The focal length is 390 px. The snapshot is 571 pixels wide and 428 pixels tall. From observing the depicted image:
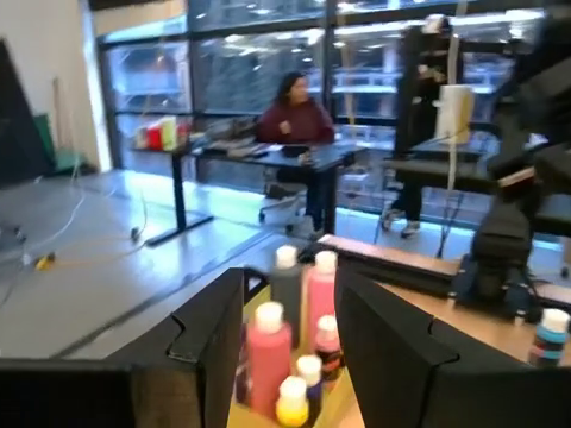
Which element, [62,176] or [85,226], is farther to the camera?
[62,176]

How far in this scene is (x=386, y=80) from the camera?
135.50 inches

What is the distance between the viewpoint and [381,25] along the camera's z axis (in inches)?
130.73

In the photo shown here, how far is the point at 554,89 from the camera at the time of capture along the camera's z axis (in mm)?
395

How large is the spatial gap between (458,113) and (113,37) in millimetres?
4571

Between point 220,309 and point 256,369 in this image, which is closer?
point 220,309

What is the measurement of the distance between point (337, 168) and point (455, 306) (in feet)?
5.560

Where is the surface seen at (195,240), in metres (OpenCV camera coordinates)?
(-0.741, 0.220, 3.111)

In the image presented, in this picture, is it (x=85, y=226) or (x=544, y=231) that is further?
(x=85, y=226)

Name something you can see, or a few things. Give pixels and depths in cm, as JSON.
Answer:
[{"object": "blue bottle", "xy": [546, 337], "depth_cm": 54.4}]

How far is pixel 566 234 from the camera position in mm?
1028

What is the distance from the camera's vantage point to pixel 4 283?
7.725 ft

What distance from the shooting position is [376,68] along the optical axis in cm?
344.9

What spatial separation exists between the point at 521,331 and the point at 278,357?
1.565 feet

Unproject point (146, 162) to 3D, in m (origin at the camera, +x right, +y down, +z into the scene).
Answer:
(-1.785, -0.664, 4.815)

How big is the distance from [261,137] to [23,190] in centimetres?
316.0

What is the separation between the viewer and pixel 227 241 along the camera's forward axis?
10.187ft

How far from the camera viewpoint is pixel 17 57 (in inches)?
166.47
